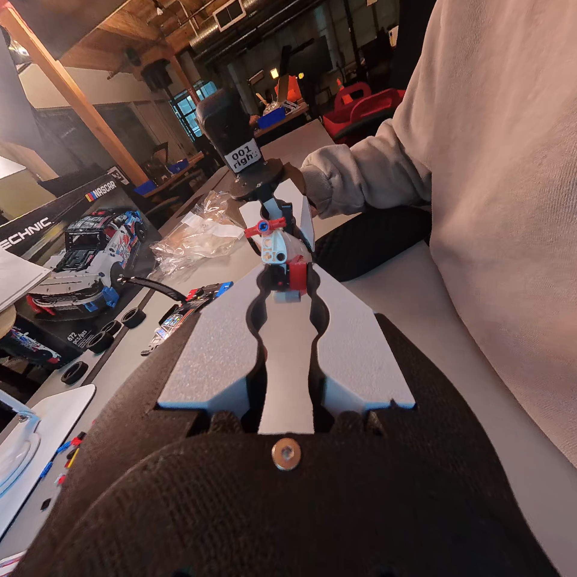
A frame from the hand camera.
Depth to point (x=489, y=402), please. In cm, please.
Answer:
approximately 17.8 centimetres
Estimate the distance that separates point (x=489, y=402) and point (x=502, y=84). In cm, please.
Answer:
approximately 22.4 centimetres
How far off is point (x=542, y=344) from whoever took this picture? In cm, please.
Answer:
approximately 14.9 centimetres
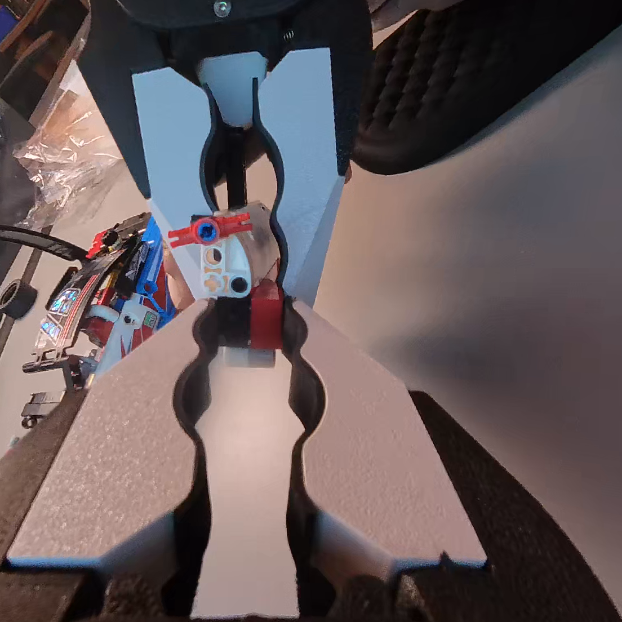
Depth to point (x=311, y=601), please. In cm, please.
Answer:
approximately 18.0 centimetres
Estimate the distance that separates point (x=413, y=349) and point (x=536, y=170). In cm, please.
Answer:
approximately 10.9 centimetres
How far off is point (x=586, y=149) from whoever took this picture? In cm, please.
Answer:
approximately 24.2 centimetres
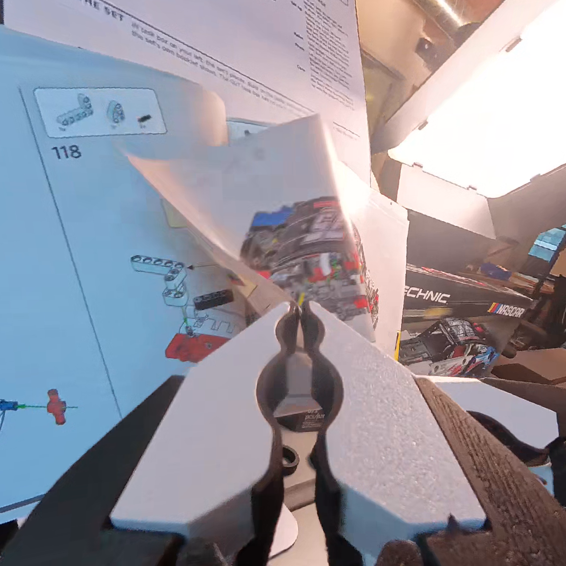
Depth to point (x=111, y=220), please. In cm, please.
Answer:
approximately 21.3 centimetres
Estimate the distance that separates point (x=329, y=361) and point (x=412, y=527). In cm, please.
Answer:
approximately 4.7 centimetres
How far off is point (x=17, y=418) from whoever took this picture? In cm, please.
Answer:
approximately 17.1 centimetres
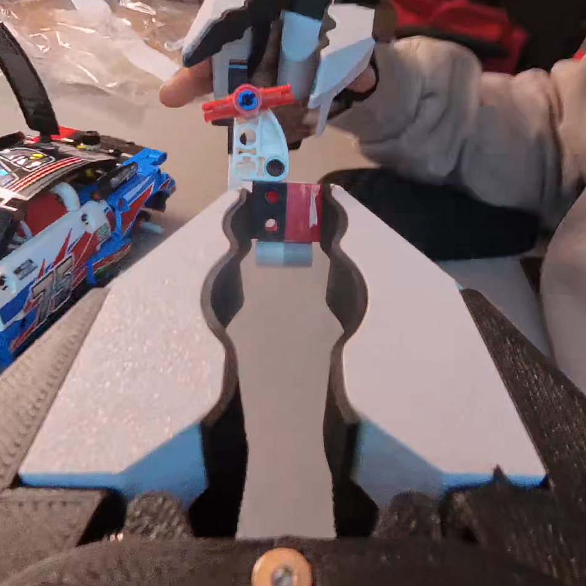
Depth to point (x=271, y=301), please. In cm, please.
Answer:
approximately 31.8 centimetres
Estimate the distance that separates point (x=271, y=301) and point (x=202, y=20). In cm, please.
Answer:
approximately 16.7 centimetres
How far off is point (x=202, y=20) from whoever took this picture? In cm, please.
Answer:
approximately 21.7 centimetres
